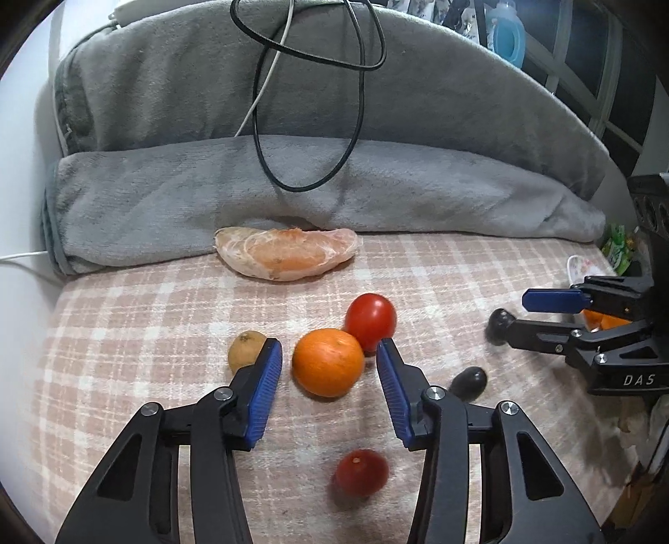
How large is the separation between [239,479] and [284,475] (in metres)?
0.023

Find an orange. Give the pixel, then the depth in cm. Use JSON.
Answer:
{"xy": [328, 362], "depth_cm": 11.1}

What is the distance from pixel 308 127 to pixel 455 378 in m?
0.219

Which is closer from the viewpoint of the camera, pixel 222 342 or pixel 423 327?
pixel 222 342

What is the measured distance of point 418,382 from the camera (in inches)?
3.33

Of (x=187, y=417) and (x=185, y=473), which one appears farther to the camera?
(x=185, y=473)

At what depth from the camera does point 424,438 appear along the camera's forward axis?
0.062 m

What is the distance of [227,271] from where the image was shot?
0.175 m

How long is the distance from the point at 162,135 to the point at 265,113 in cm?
9.4

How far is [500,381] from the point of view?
0.459ft

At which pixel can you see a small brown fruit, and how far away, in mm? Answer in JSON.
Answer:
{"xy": [246, 352], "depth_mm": 120}

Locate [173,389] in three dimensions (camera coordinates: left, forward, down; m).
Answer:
(0.088, 0.116, 0.063)

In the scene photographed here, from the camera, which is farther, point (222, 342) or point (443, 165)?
point (443, 165)

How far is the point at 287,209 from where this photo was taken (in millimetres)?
189

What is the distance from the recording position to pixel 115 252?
0.151 m

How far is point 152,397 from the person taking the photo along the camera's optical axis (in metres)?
0.110

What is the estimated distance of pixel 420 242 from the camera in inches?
8.78

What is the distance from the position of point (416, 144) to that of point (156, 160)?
0.778 feet

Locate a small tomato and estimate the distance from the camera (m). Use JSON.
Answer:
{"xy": [361, 473], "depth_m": 0.089}

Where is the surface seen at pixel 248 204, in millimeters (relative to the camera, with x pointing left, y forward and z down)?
(60, 178, -55)

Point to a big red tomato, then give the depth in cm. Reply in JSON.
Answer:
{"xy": [371, 319], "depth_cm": 13.6}
